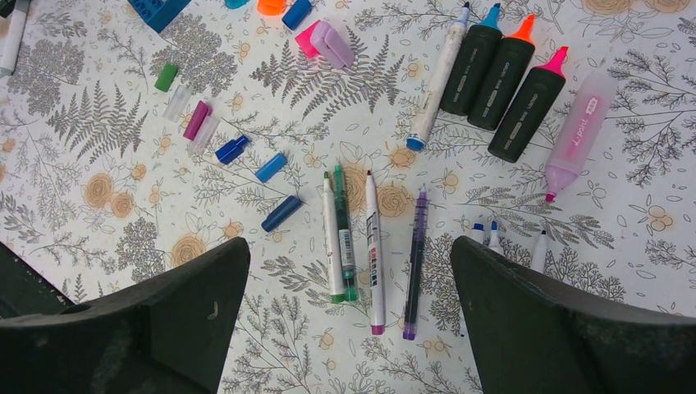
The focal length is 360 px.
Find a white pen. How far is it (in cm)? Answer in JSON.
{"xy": [377, 320], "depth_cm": 27.6}
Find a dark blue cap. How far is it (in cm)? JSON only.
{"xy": [290, 204], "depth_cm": 31.5}
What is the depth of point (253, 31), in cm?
37.4
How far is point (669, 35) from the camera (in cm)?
26.5
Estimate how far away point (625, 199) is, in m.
0.253
